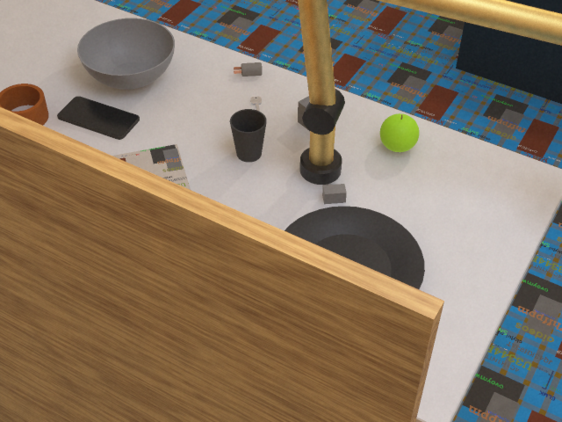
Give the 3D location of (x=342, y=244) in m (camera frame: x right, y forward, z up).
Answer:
(0.103, 1.443, -0.057)

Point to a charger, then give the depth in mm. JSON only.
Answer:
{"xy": [249, 69], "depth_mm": 1748}

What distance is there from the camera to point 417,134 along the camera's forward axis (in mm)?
1576

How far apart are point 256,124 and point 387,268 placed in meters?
0.378

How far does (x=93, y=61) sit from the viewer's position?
175.0 cm

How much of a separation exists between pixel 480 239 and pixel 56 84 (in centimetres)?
90.0

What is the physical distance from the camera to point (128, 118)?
165.8 cm

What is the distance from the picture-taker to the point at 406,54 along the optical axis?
2.983 m

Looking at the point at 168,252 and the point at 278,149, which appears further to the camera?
the point at 278,149

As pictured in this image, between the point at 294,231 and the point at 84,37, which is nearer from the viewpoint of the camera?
the point at 294,231

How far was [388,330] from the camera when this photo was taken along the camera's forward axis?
66.2 cm

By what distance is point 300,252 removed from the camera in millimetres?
668

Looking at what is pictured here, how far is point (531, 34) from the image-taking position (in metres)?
1.276

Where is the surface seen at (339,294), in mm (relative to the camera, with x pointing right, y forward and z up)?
(45, 665, -65)

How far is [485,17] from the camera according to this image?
1.266 m

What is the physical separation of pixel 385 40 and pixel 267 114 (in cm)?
148.0

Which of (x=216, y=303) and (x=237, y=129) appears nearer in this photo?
(x=216, y=303)

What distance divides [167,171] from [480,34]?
1588 mm
